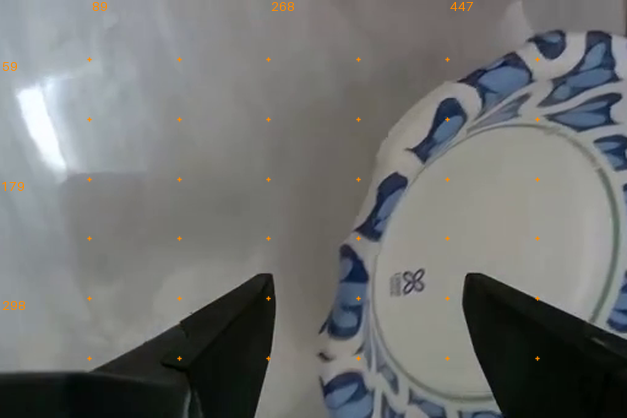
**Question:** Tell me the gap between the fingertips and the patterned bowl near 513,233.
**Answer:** I'd put it at 10.7cm.

